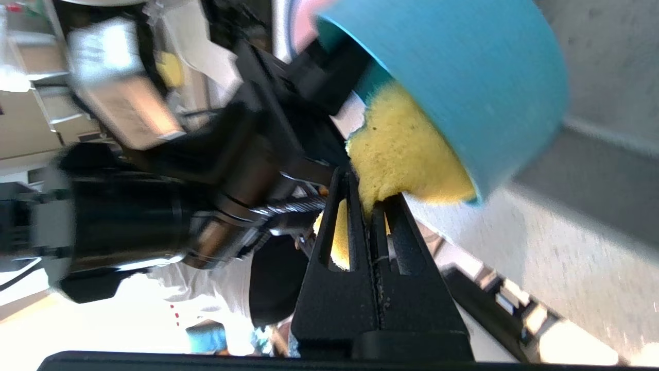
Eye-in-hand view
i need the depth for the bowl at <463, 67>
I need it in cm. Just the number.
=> 10.7
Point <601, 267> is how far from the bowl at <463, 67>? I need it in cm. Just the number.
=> 27.2
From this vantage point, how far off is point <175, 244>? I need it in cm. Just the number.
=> 20.0
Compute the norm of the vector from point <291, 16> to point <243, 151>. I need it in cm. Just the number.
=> 38.4
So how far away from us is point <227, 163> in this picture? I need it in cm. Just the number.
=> 19.4
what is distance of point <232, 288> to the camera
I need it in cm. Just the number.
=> 100.3
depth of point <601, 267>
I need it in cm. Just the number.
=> 27.6
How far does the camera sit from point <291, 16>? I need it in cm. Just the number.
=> 49.7
